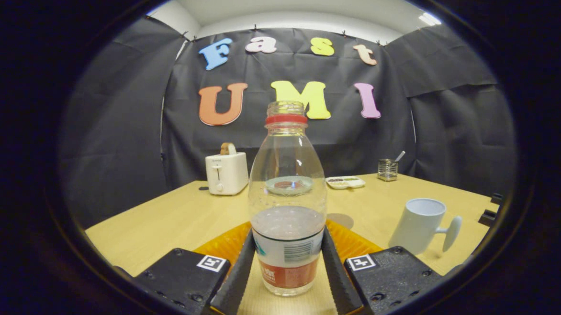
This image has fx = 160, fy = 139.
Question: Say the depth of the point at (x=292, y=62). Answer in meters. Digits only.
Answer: 0.851

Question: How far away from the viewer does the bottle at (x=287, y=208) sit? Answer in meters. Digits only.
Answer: 0.098

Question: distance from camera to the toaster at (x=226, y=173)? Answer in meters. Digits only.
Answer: 0.528

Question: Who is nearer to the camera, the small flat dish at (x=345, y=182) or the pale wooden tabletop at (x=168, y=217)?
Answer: pale wooden tabletop

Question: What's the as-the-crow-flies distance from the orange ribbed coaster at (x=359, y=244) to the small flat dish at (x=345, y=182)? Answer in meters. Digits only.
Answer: 0.549

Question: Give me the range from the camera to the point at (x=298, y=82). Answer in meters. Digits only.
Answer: 0.848

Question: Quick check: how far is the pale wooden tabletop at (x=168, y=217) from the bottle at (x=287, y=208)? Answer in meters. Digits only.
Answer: 0.401

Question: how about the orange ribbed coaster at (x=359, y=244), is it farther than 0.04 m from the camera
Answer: yes

